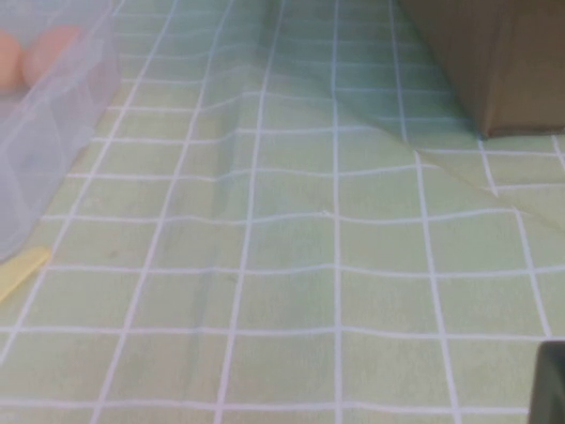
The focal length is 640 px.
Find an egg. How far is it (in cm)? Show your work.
Pixel: (41, 56)
Edge pixels: (23, 75), (69, 26)
Apparent span = √((69 − 23)² + (75 − 26)²) = 67 px
Real span ≈ 4.1 cm
Depth = focal length × real span ÷ apparent span = 640 × 4.1 ÷ 67 = 39.2 cm
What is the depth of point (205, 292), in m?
0.299
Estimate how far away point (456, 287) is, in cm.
30.2
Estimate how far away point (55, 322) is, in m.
0.286
